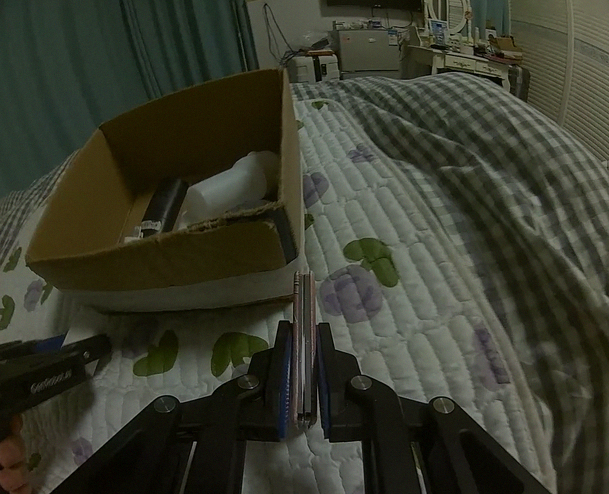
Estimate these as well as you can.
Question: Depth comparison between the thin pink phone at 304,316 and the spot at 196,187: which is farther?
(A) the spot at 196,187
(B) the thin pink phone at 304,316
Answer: A

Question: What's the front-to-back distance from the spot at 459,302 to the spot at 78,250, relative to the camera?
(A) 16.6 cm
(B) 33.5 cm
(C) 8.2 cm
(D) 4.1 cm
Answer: D

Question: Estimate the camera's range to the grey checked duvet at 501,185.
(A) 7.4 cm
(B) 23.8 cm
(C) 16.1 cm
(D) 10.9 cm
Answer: C

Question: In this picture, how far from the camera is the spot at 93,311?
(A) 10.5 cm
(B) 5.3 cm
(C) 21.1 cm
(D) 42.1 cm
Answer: C

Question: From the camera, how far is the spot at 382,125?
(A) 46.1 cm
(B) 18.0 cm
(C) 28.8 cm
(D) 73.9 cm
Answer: C

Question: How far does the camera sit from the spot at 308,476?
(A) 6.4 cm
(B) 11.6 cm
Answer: B

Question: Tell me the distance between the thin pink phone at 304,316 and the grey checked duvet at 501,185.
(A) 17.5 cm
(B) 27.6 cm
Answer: A

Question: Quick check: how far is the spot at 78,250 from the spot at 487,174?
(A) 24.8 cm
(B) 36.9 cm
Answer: B

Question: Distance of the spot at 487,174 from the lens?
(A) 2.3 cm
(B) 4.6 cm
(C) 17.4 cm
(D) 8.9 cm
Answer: C

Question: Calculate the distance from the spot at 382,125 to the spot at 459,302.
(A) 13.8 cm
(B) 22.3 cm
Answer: B

